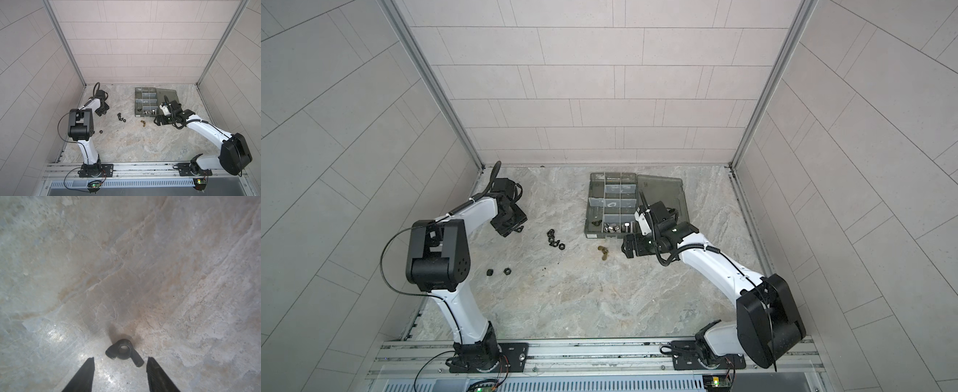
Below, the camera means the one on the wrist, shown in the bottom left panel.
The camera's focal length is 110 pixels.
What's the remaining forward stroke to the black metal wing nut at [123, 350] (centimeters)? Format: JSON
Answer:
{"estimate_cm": 2.3}
